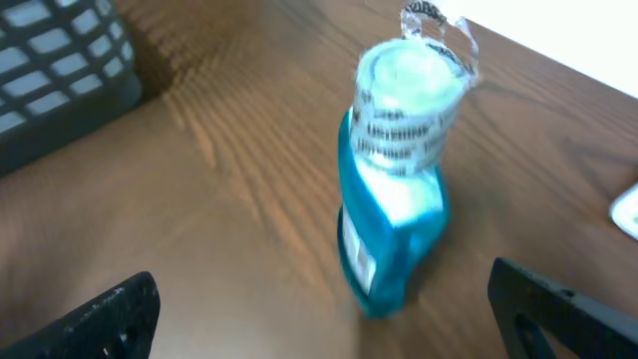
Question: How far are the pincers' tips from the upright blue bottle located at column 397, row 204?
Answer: Roughly 0.053 m

